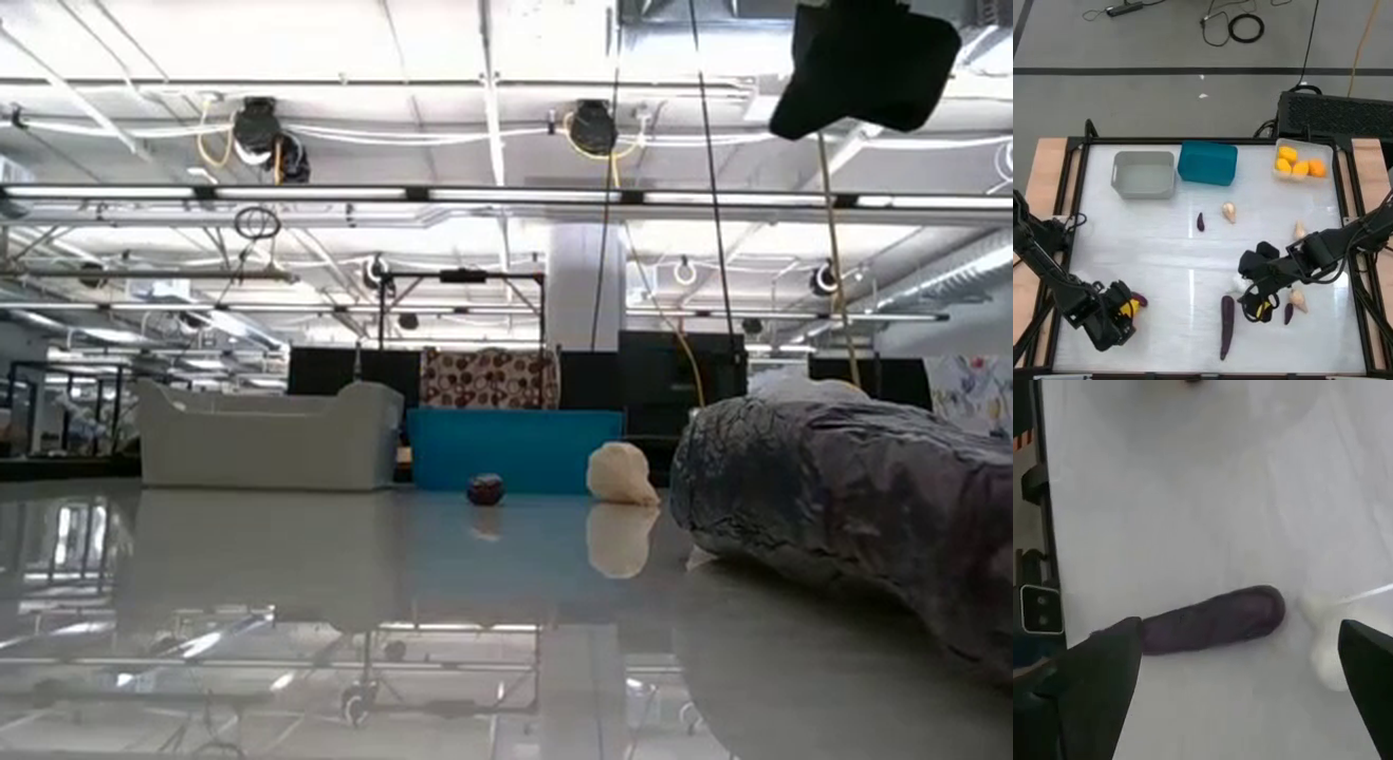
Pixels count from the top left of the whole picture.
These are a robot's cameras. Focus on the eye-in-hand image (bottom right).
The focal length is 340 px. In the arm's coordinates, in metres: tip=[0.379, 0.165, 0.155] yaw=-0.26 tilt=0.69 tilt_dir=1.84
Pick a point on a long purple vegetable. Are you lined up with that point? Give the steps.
Long purple vegetable: pixel (1211, 620)
Spot straight below the gripper: (1307, 642)
Gap right in the picture ≈ -0.058 m
Gap up in the picture ≈ 0.015 m
Picture right, in the arm's axes = (cos(yaw), sin(yaw)) = (cos(-0.26), sin(-0.26)) = (0.966, -0.257)
Picture up, in the arm's axes = (-sin(yaw), cos(yaw)) = (0.257, 0.966)
Move = gap right × picture right + gap up × picture up = -0.058 × (0.966, -0.257) + 0.015 × (0.257, 0.966) = (-0.052, 0.029) m
Goal = tip + move = (0.379, 0.165) + (-0.052, 0.029) = (0.327, 0.194) m
Distance to move = √((-0.052)² + 0.029²) = 0.060 m
Lined up (within 0.02 m)? 0.060 ≥ 0.02, so no
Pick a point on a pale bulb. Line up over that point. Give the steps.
Pale bulb: pixel (1326, 648)
Spot straight below the gripper: (1307, 642)
Gap right in the picture ≈ 0.013 m
Gap up in the picture ≈ -0.004 m
Picture right, in the arm's axes = (cos(yaw), sin(yaw)) = (cos(-0.26), sin(-0.26)) = (0.966, -0.257)
Picture up, in the arm's axes = (-sin(yaw), cos(yaw)) = (0.257, 0.966)
Move = gap right × picture right + gap up × picture up = 0.013 × (0.966, -0.257) + (-0.004) × (0.257, 0.966) = (0.012, -0.007) m
Goal = tip + move = (0.379, 0.165) + (0.012, -0.007) = (0.391, 0.158) m
Distance to move = √(0.012² + (-0.007)²) = 0.014 m
Lined up before the move (within 0.02 m)? 0.014 < 0.02, so yes
